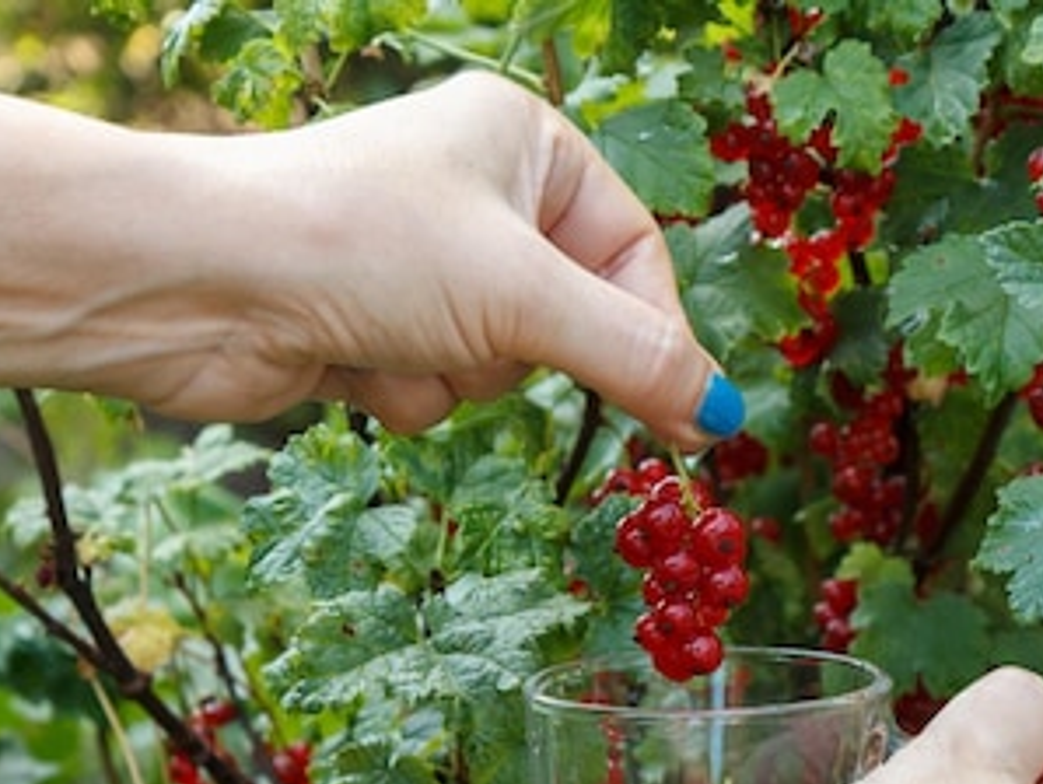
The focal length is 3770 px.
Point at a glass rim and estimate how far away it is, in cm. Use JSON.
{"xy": [701, 684], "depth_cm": 86.2}
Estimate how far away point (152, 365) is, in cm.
87.7
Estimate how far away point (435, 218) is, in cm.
83.8
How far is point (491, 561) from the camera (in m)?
0.873
